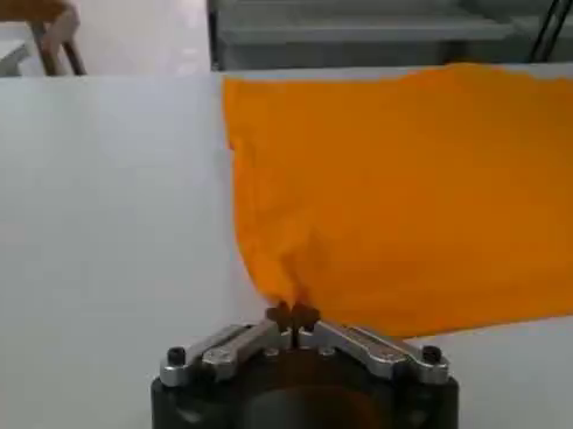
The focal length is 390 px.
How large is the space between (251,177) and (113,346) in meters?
0.186

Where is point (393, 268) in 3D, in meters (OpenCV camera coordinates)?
(0.074, 0.038, 0.271)

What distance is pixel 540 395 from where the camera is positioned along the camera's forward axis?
0.669 ft

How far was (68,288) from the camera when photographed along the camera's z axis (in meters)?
0.245

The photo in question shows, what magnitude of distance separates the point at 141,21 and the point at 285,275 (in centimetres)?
163.1

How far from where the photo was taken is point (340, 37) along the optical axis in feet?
3.734

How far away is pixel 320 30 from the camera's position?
111.2 centimetres

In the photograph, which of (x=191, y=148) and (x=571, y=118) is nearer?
(x=191, y=148)

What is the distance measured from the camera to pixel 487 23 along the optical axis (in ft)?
4.084

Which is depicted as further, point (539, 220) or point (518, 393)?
point (539, 220)

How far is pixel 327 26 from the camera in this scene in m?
1.135

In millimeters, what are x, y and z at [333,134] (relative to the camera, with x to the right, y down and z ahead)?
(52, -89, 436)

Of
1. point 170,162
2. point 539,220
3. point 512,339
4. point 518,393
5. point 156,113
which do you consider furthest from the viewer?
point 156,113

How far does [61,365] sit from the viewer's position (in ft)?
0.664

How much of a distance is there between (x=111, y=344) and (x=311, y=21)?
118.2 centimetres

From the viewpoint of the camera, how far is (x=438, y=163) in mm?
391

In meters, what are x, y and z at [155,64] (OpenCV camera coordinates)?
(-0.565, -0.646, 1.637)

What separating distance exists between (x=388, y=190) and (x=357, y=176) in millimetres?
32

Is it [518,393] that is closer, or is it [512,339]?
[518,393]

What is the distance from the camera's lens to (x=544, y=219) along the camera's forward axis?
0.323 m

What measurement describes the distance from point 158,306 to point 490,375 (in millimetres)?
195

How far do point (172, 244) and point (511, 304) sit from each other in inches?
9.22

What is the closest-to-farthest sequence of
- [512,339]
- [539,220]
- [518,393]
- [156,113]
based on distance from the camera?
[518,393] < [512,339] < [539,220] < [156,113]
